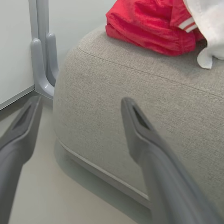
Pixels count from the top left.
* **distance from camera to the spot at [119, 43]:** 326 millimetres
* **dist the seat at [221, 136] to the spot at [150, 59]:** 135 millimetres
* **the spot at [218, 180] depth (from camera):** 290 millimetres
